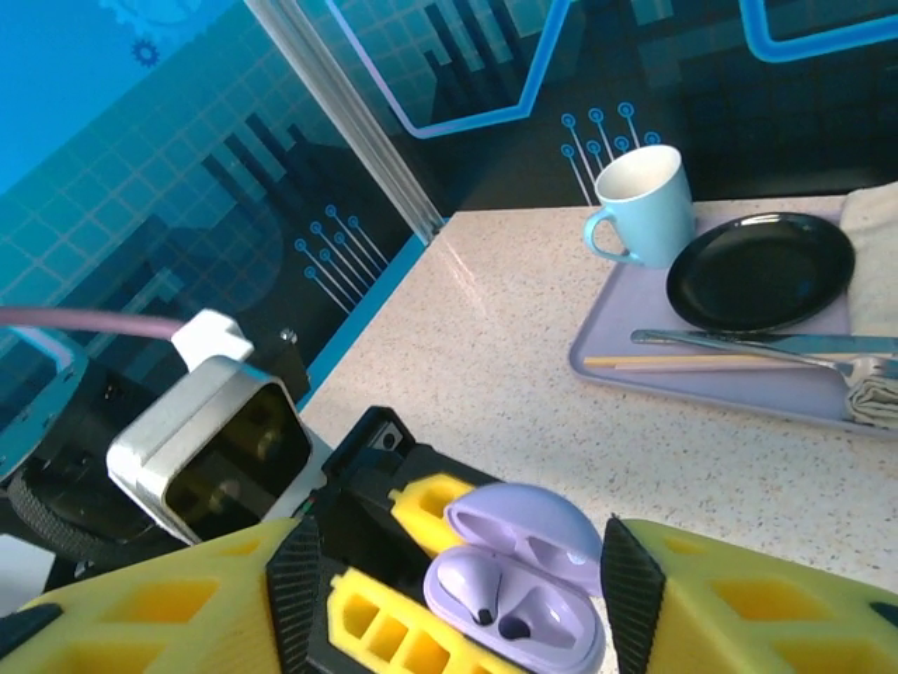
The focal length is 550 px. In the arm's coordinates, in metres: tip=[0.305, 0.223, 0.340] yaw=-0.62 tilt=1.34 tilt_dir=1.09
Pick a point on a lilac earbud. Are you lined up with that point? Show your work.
Lilac earbud: pixel (469, 576)
Going straight down, the gripper lands at: (582, 654)
Gap right in the picture ≈ -0.023 m
Gap up in the picture ≈ 0.019 m
Picture right, in the arm's axes = (cos(yaw), sin(yaw)) = (cos(-0.62), sin(-0.62)) = (0.814, -0.581)
Picture up, in the arm's axes = (-sin(yaw), cos(yaw)) = (0.581, 0.814)
Move = gap right × picture right + gap up × picture up = -0.023 × (0.814, -0.581) + 0.019 × (0.581, 0.814) = (-0.008, 0.029) m
Goal = tip + move = (0.305, 0.223) + (-0.008, 0.029) = (0.297, 0.252) m
Length of the move = √((-0.008)² + 0.029²) = 0.030 m
Lined up (within 0.02 m)? 0.030 ≥ 0.02, so no
